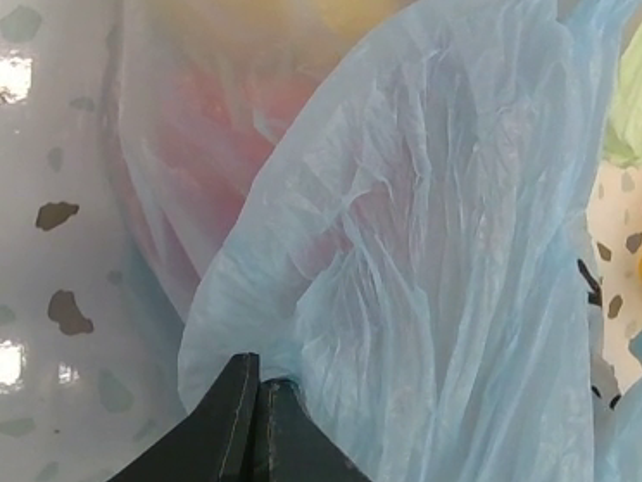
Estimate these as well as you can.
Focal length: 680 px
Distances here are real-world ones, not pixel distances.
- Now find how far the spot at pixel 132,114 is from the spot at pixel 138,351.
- Roughly 88 mm.
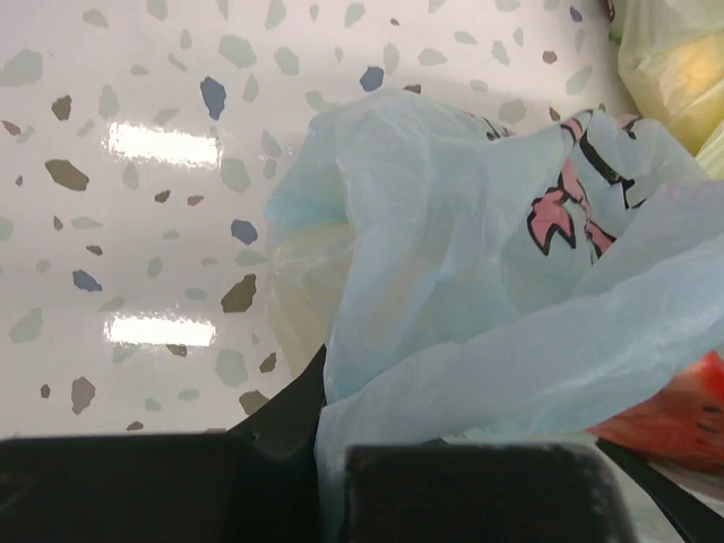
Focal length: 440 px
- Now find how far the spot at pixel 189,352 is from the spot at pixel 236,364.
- Roughly 27 mm.
